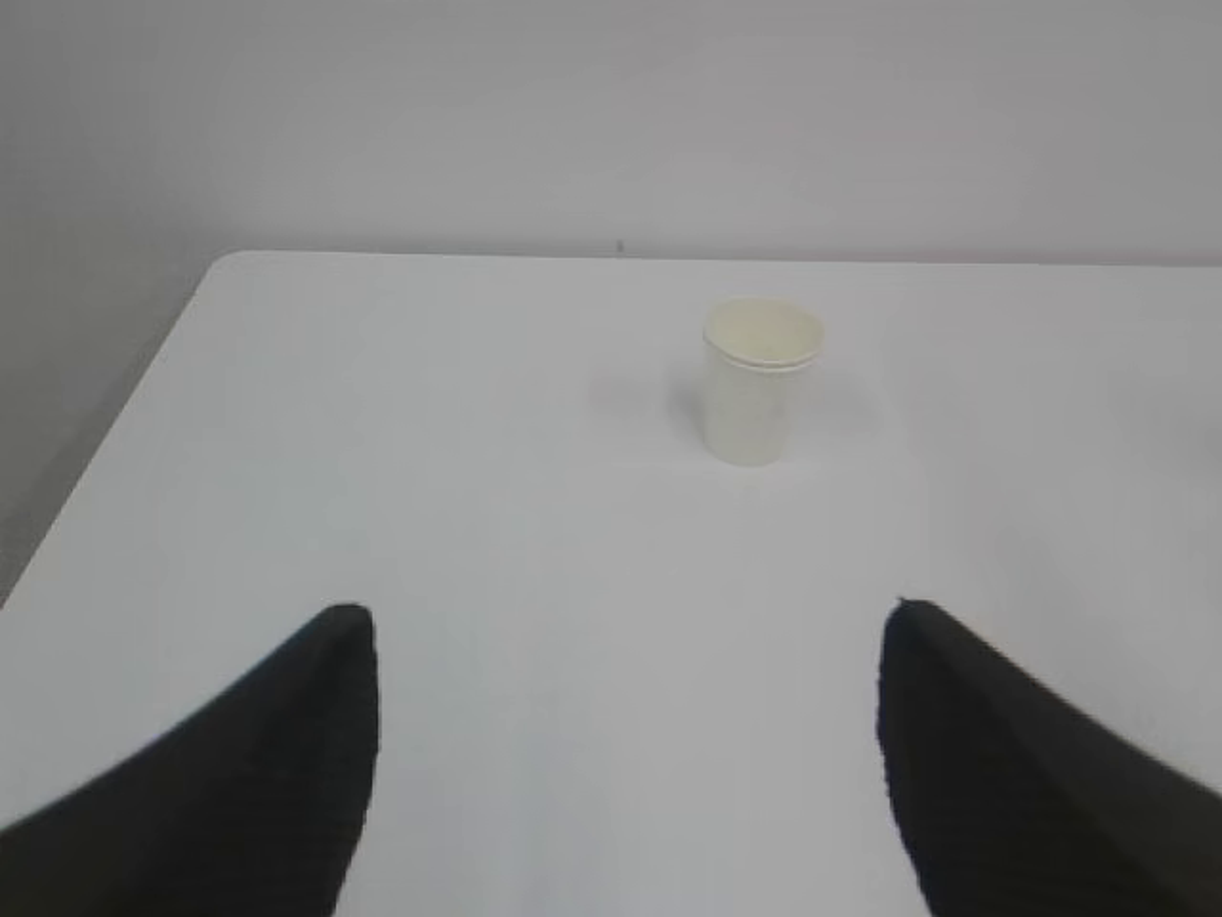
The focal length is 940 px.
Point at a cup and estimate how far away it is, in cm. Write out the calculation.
Position in the image: (760, 342)
Edges: (759, 465), (764, 299)
Size in pixels = √((764 − 759)² + (465 − 299)²) = 166 px
Physical size ≈ 10.3 cm
Distance from the camera = focal length × physical size ÷ size in pixels = 940 × 10.3 ÷ 166 = 58.3 cm
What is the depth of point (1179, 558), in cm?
53.0
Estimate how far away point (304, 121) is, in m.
0.710
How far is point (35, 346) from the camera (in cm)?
83.0
